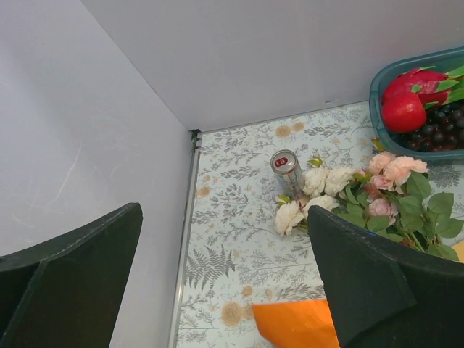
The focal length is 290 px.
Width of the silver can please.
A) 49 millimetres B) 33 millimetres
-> A) 49 millimetres
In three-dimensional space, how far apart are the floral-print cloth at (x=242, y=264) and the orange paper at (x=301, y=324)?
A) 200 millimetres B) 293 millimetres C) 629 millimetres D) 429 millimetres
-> A) 200 millimetres
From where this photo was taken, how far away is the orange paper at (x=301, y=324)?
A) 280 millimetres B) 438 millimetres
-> B) 438 millimetres
